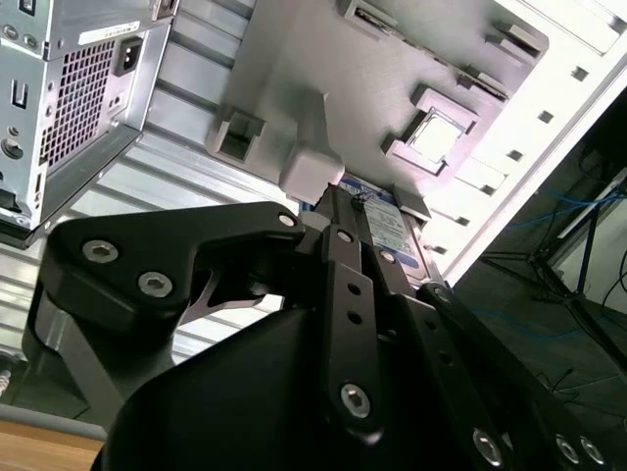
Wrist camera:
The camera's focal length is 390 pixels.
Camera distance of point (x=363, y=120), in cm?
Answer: 33.1 centimeters
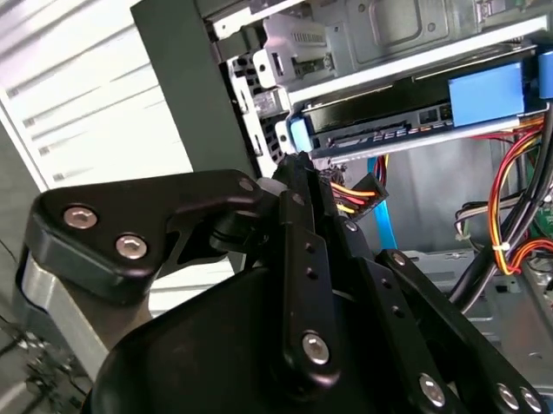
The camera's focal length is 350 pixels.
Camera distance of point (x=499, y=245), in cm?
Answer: 22.0 centimeters
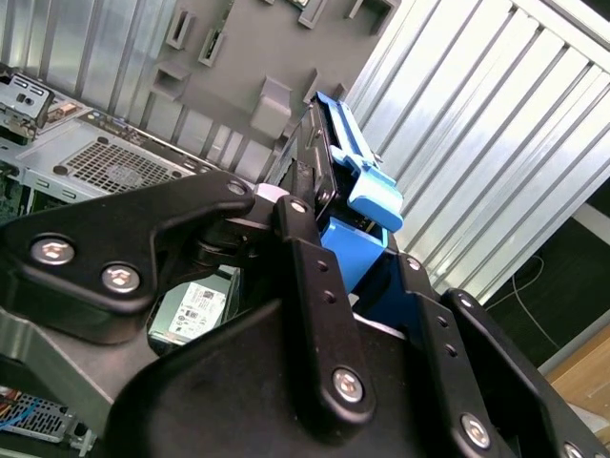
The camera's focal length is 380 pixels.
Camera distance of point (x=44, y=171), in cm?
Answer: 31.2 centimeters
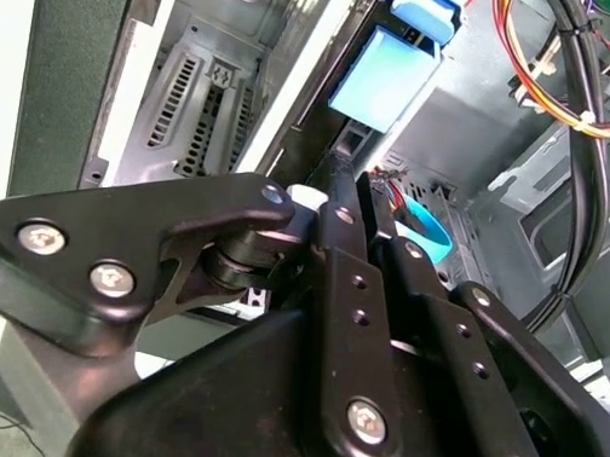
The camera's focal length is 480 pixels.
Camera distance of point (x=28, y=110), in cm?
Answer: 12.3 centimeters
